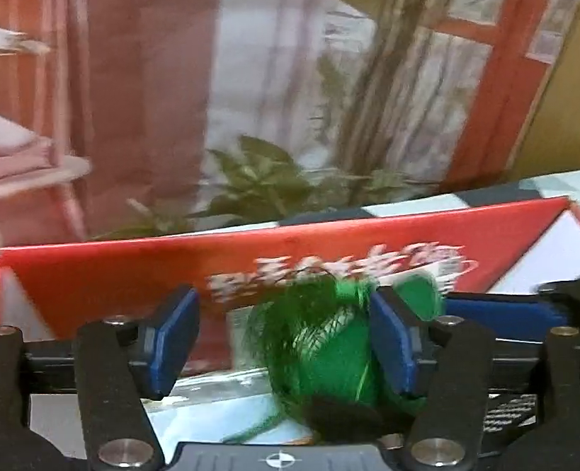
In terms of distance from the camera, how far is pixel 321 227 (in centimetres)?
22.0

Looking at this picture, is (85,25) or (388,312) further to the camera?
(85,25)

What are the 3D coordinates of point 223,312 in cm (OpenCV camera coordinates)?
(-3.0, 3.5, 23.8)

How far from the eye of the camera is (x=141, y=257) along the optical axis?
20.0 cm

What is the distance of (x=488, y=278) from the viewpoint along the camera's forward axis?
290mm

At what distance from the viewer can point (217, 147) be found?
46.8 cm

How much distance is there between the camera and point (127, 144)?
0.437 metres

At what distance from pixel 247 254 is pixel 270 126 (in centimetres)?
27.4

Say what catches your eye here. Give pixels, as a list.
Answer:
- green plush toy (334,358)

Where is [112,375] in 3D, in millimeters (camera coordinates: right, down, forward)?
(-29, 24, 82)

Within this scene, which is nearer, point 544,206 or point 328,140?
point 544,206

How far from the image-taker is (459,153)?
1.860ft

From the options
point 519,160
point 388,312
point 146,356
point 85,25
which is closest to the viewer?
point 146,356

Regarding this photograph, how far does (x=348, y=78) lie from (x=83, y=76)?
0.228 m

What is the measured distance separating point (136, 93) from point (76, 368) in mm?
357

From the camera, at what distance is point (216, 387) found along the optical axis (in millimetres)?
273

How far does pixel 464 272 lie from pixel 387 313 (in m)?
0.172

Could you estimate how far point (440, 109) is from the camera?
0.509 metres
